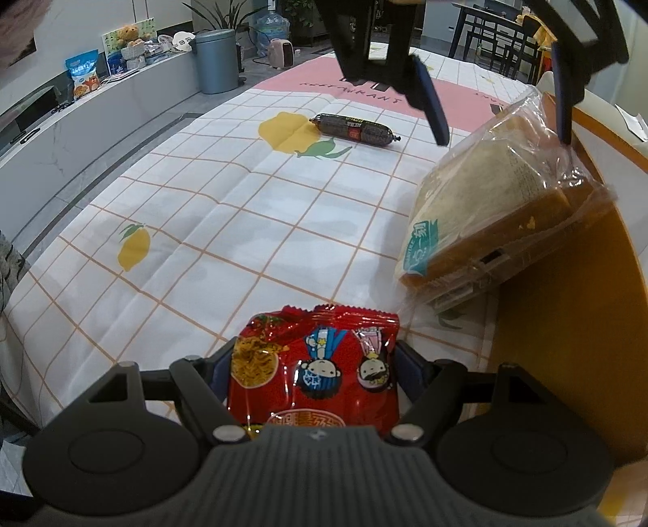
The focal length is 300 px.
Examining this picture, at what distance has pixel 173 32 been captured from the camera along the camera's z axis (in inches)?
52.59

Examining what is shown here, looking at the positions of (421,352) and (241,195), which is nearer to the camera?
(421,352)

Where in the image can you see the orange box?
[567,324]

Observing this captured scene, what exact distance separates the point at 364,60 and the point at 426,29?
5.122m

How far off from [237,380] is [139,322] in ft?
0.342

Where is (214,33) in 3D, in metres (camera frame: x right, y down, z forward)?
(-0.605, -1.361, 1.242)

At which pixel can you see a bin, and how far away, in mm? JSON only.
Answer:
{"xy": [216, 60], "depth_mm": 1350}

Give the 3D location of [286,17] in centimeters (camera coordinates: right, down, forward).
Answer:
(-32.5, -240.7, 209.0)

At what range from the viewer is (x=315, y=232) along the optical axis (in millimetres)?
209

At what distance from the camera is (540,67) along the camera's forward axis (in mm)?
1704

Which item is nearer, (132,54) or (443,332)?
(443,332)

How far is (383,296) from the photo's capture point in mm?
178

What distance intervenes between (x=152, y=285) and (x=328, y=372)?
0.461ft

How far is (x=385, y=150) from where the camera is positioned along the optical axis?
11.10 inches

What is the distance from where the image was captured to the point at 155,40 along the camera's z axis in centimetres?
120.9

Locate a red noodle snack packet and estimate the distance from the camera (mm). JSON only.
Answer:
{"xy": [314, 365], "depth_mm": 107}

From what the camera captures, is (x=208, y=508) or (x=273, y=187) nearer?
(x=208, y=508)

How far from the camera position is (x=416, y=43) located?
3.039 meters

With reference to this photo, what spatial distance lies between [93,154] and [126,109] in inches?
11.50

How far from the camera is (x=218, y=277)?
0.611 feet
